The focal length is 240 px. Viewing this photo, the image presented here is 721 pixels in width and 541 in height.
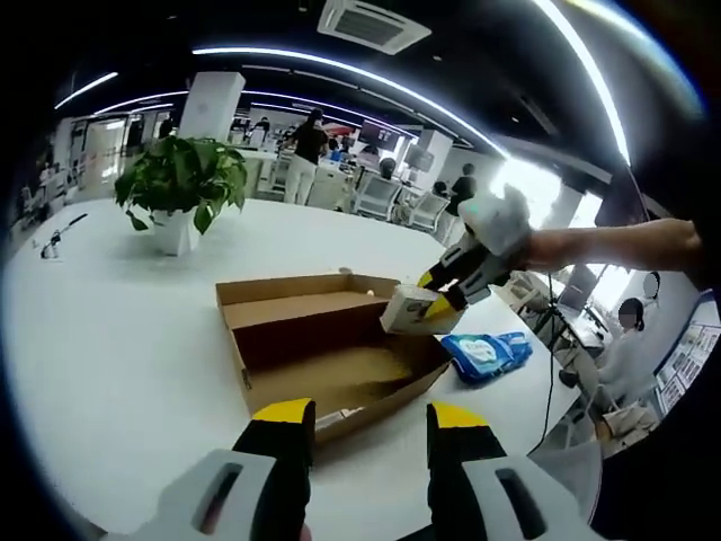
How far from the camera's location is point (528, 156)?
11.748 ft

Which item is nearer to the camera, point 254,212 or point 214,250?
point 214,250

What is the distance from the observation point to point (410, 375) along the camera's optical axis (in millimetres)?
405

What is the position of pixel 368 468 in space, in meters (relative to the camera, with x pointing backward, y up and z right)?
(-0.246, -0.229, -0.003)

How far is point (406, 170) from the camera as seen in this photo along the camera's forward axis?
11.090ft

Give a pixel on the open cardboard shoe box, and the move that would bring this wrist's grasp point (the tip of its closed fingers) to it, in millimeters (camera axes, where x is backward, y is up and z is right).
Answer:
(327, 349), offset (-269, -50, -72)

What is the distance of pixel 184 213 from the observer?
38.7 cm

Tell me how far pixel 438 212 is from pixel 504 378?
288.8cm

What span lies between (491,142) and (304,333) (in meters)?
5.285

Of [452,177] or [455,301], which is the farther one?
[452,177]

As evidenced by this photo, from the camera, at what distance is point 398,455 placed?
10.69 inches

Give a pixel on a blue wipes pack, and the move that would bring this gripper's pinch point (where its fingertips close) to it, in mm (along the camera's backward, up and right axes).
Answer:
[482,351], offset (-355, -84, 253)

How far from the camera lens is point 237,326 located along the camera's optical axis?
0.855 feet

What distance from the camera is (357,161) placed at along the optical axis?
3060 millimetres

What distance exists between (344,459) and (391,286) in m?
0.315

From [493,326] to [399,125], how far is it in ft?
21.170

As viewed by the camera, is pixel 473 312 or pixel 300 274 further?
pixel 473 312

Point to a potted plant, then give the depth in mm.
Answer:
[180,186], 329 mm

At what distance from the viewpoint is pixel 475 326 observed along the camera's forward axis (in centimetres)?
64.5

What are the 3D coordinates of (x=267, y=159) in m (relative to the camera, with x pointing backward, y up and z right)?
(-2.507, 1.698, -1.334)
